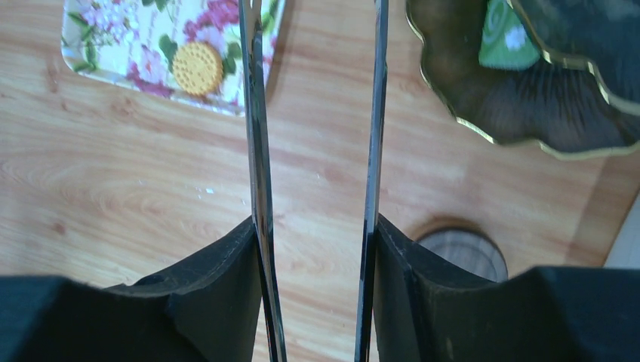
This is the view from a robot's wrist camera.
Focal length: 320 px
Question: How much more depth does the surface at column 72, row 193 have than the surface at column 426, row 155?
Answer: 6.7 centimetres

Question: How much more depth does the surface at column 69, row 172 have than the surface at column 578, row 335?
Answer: 32.9 centimetres

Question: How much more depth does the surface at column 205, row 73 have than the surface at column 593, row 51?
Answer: 16.1 centimetres

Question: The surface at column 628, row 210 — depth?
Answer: 27.8 centimetres

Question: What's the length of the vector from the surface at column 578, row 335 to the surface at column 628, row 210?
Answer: 34.7 centimetres

